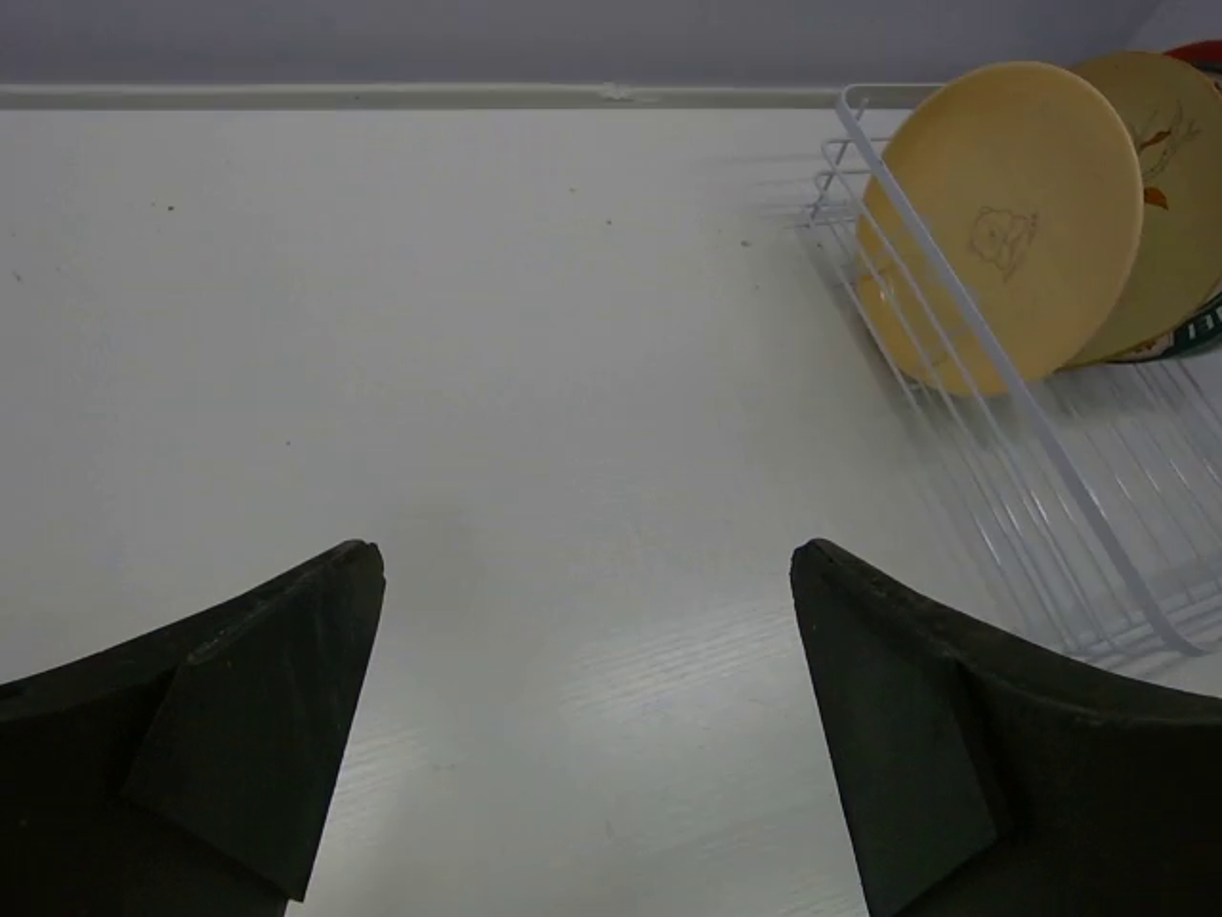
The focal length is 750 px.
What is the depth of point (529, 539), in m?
0.422
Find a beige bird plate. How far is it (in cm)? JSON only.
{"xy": [1169, 106], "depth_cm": 44.5}
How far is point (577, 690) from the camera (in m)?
0.391
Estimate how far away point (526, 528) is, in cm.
42.5
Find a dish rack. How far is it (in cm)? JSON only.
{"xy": [1072, 486], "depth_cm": 40.8}
